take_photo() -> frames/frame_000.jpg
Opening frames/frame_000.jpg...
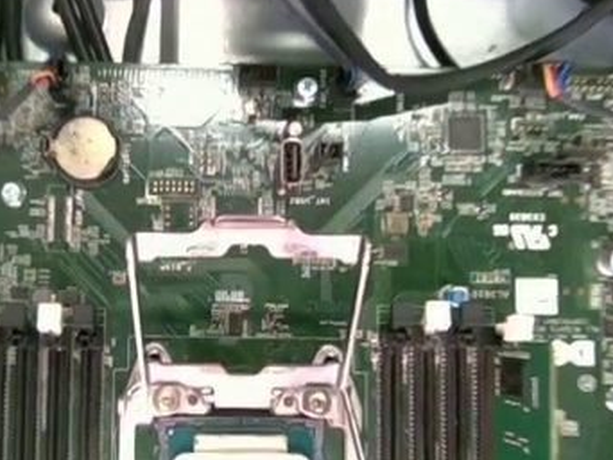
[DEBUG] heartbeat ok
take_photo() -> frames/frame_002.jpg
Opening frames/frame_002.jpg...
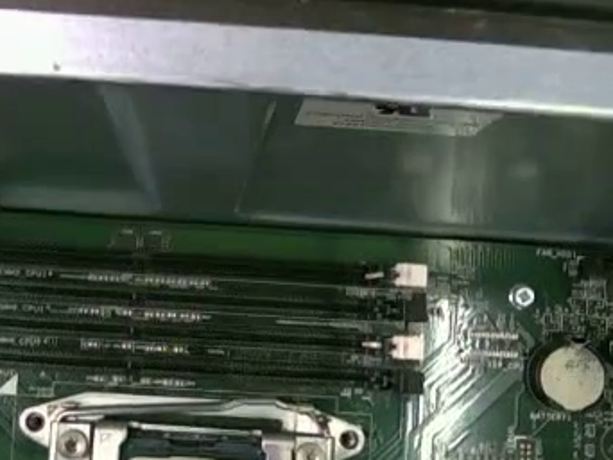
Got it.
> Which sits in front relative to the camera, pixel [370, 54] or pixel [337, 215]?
pixel [370, 54]
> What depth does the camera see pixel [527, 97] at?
7.3 cm
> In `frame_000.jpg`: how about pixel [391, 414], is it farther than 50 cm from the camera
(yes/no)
no
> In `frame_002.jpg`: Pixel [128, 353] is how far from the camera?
20.4 cm
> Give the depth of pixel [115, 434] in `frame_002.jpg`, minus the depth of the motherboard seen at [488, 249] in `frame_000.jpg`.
-4.0 cm
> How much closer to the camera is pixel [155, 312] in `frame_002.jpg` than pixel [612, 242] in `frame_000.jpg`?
3.4 cm
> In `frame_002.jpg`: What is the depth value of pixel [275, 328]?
21.3 cm
